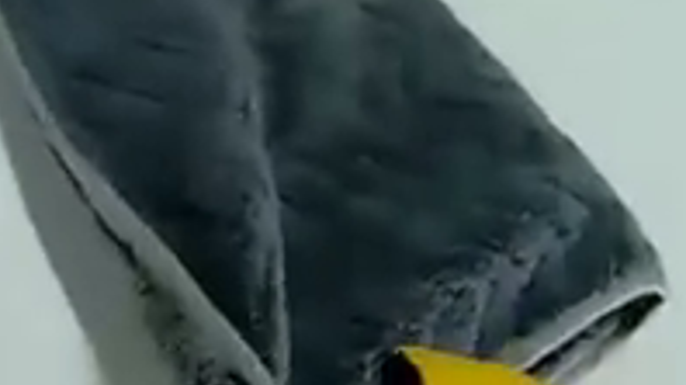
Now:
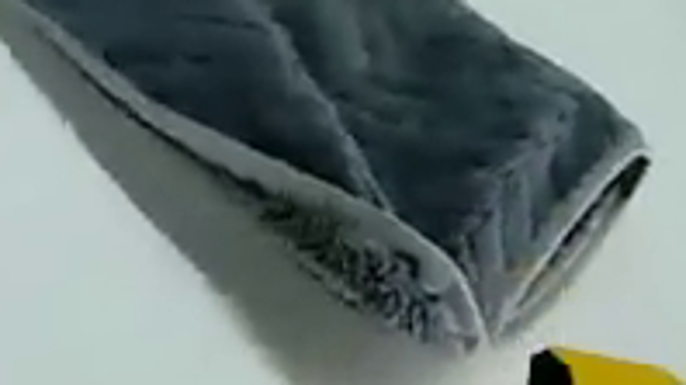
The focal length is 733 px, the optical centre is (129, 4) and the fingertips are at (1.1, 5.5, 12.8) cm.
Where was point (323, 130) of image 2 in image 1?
[244, 198]
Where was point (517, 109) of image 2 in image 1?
[511, 210]
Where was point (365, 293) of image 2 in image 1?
out of view
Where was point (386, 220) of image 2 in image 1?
[226, 332]
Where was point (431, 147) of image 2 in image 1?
[393, 235]
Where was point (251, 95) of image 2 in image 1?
[182, 143]
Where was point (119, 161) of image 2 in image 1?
[37, 194]
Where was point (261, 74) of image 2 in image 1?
[198, 121]
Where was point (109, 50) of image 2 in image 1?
[58, 68]
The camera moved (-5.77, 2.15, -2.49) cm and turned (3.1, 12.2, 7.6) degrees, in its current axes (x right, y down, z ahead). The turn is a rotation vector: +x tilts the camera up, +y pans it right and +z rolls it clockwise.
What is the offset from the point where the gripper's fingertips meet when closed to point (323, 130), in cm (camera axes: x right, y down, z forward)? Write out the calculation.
In image 1: (244, 198)
Lens distortion: small
Without the rotation = (244, 198) rotated by (-3.1, -12.2, -7.6) degrees = (115, 231)
Disparity in x = 115 − 323 = -208 px
Pixels from centre = 115 − 129 = -14 px
Depth = (focal length × move right − pixels from centre × move ahead) / disparity = (733 × (-5.77) − (-14) × (-2.49)) / (-208) = (-4229.41 − 34.86) / (-208) = -4264.27 / (-208) = 20.5 cm
Right of the camera ≈ 5.6 cm
Down from the camera ≈ 3.6 cm
From the fingertips = (right, down, depth) − fingertips = (5.6, 3.6, 20.5) − (1.1, 5.5, 12.8) = (4.5, -1.9, 7.7) cm
Would closing now pinch that exact spot? no
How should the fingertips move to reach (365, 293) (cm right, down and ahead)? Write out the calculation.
In image 1: out of view, so can't triangulate
Depth by eye ≈ 15.9 cm
Right of the camera ≈ 5.6 cm
Down from the camera ≈ 6.9 cm
From the fingertips = (right, down, depth) − fingertips = (5.6, 6.9, 15.9) − (1.1, 5.5, 12.8) = (4.5, 1.4, 3.1) cm
Would closing now pinch that exact spot? no
